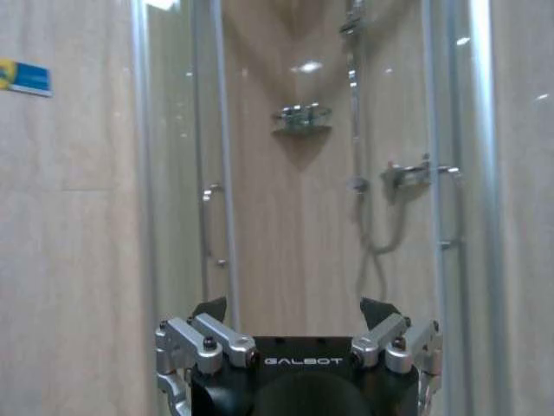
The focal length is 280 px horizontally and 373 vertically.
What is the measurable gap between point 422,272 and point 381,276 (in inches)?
6.79

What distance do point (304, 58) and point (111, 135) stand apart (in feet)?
3.220

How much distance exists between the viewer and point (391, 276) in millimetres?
1177

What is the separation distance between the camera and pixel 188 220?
1.079 metres

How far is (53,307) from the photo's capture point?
2.714 feet

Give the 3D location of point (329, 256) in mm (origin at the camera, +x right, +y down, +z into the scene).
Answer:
(242, 171, 1400)

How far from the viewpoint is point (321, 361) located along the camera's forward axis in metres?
0.139

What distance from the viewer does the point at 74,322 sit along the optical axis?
0.858m

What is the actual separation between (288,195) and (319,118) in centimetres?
32.9

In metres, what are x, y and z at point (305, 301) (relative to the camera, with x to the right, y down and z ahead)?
(0.130, 0.366, 1.508)

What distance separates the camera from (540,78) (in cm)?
85.8

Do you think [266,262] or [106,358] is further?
[266,262]

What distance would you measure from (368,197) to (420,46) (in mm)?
479

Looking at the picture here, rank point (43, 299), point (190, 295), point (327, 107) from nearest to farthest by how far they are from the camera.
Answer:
point (43, 299), point (190, 295), point (327, 107)

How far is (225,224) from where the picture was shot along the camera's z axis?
717mm

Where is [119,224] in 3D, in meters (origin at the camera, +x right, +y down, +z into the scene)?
(-0.552, 0.036, 0.958)

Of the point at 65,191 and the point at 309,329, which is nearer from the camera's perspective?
the point at 65,191

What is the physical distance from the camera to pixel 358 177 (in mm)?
1250

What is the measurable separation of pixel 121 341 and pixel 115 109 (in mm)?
595

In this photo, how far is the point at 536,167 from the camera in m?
0.866

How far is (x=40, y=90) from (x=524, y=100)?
4.890 feet

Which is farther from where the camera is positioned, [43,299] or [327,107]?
[327,107]

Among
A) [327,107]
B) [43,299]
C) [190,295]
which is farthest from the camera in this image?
[327,107]
